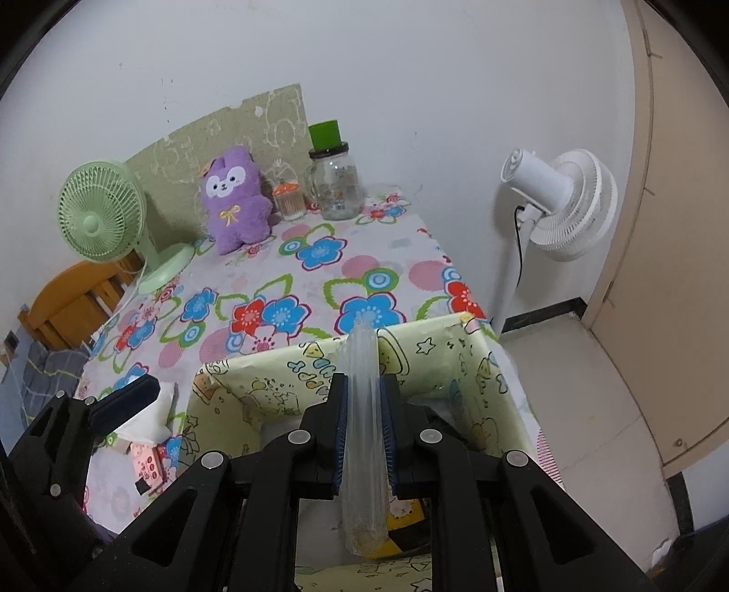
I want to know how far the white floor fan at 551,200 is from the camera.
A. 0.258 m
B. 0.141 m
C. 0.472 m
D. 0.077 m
C. 0.472 m
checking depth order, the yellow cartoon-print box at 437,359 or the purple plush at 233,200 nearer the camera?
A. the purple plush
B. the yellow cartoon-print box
B. the yellow cartoon-print box
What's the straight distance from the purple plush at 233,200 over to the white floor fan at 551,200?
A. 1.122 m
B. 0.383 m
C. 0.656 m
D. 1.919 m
C. 0.656 m
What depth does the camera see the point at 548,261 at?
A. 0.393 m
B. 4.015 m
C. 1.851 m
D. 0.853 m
D. 0.853 m
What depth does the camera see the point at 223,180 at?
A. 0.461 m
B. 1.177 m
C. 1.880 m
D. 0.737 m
A. 0.461 m
